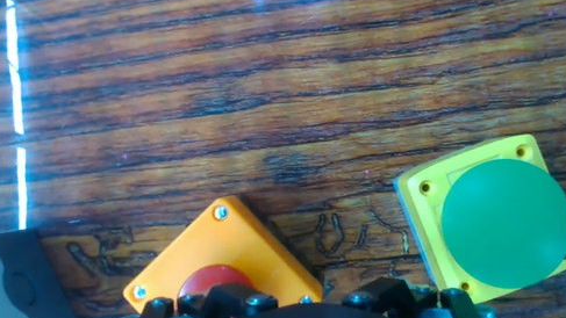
depth of point (85, 71)
In m, please. 0.356 m
Can you tell how far point (437, 100) is from the camera (m)? 0.332 m
Is the gap between the camera and point (459, 139) smaller than 0.2 m? Write 1 for yes and 0 for no. 0
Estimate how far point (151, 26) lies from point (437, 100) in the physical scene. In m, please. 0.194 m
